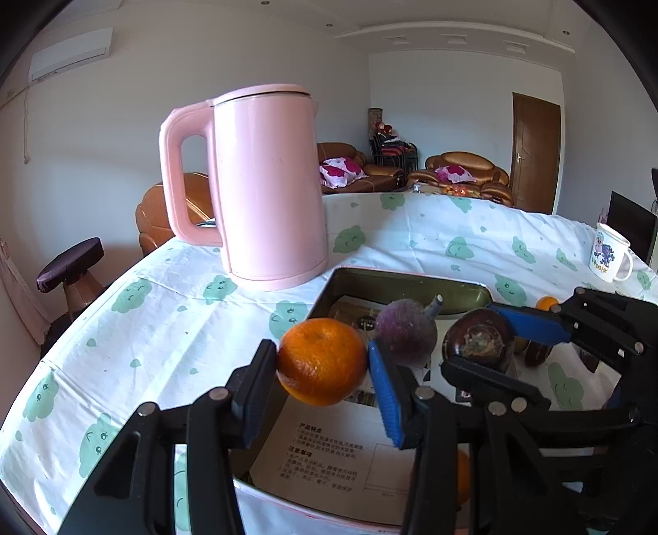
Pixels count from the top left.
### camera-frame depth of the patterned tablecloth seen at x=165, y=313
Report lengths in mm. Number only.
246

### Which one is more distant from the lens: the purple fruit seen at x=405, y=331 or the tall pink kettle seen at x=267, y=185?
tall pink kettle

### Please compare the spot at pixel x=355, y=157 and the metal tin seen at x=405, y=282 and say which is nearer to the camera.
metal tin seen at x=405, y=282

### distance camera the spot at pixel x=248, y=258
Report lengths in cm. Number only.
27.6

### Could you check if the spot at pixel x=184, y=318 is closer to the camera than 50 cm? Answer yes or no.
Yes

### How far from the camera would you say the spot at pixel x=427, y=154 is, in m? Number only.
3.648

